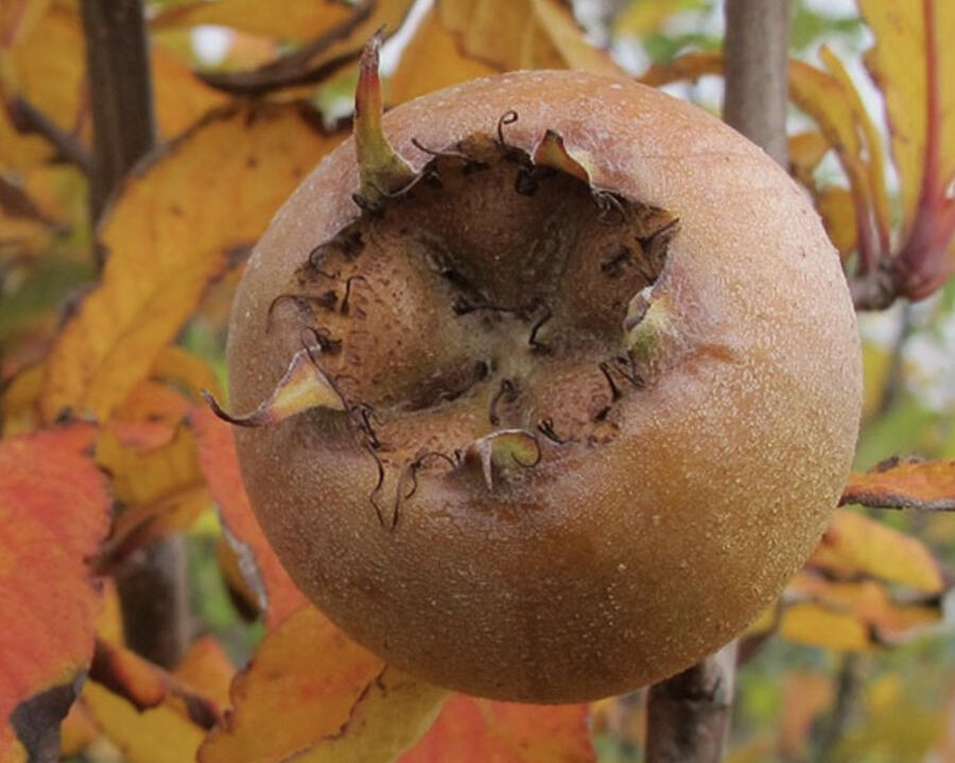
how wide the medlar fruit near (545,384) is (centimetres)? -> ~3.8 cm.
Along the viewing direction, how far away is the curled sepal tip near (374,137) (centimetres)? -> ~12.7 cm.
Who's closer to the camera, the autumn leaf near (176,245) or the medlar fruit near (545,384)? -> The medlar fruit.
